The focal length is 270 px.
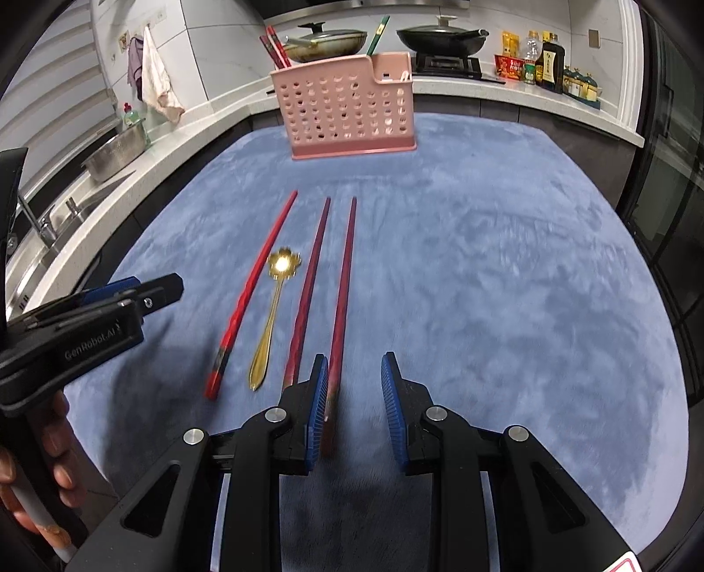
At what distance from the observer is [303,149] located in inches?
13.97

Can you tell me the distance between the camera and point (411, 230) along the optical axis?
234mm

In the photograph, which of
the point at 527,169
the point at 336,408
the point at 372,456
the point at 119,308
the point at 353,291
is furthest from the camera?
the point at 527,169

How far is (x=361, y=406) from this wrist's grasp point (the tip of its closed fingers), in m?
0.035

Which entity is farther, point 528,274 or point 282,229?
point 282,229

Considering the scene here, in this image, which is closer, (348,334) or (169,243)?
(348,334)

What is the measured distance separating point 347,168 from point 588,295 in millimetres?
307

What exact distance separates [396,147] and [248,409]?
0.359m

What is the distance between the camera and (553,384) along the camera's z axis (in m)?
0.132

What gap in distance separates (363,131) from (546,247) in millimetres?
272

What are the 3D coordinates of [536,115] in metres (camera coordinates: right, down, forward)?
(0.518, -0.513, 0.514)

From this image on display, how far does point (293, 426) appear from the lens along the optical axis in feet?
0.248

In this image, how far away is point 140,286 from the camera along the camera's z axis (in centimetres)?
11.9

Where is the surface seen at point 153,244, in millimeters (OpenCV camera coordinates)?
(-283, -73, 304)

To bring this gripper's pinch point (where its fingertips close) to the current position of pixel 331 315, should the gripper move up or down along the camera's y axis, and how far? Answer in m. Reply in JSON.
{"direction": "up", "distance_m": 0.023}

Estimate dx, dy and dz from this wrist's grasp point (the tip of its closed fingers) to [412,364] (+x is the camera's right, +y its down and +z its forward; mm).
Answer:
(35, 6, 31)

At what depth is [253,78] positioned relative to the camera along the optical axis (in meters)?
0.807

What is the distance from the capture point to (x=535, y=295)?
174 mm

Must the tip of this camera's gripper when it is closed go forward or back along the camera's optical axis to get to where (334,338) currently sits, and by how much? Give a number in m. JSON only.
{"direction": "forward", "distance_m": 0.049}

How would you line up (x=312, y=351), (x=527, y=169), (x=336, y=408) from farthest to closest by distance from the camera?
(x=527, y=169)
(x=312, y=351)
(x=336, y=408)

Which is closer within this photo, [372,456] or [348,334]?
[372,456]

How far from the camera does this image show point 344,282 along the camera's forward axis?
0.207 meters

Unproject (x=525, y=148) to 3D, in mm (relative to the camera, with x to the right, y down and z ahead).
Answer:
(281, -242, 332)

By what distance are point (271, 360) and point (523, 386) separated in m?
0.165

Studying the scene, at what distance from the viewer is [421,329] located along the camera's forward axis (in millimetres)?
175

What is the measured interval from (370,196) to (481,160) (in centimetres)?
17.6

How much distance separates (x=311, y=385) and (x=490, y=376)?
0.366 ft
